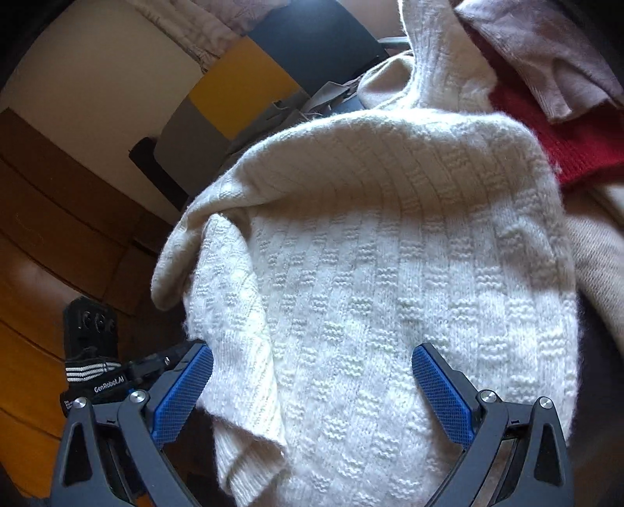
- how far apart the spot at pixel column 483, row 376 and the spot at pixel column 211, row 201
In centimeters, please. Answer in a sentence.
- The direct distance between the spot at pixel column 483, row 376 and the spot at pixel column 211, row 201 works out to 31.3 centimeters.
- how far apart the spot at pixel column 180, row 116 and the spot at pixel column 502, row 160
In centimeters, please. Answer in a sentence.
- The direct distance between the spot at pixel column 180, row 116 and the spot at pixel column 502, row 160 works out to 119.1 centimeters.
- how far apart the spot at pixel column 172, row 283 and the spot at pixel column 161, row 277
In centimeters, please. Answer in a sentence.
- The direct distance between the spot at pixel column 172, row 283 and the spot at pixel column 161, row 277 works out to 2.2 centimeters.
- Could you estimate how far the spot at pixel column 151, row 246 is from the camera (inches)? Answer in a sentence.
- The range from the camera to the spot at pixel column 151, row 246 is 49.2 inches.
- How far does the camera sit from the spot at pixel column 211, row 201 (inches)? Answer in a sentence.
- Measured from the camera, the spot at pixel column 211, row 201 is 11.0 inches away.
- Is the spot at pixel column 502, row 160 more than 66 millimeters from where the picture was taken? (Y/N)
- Y
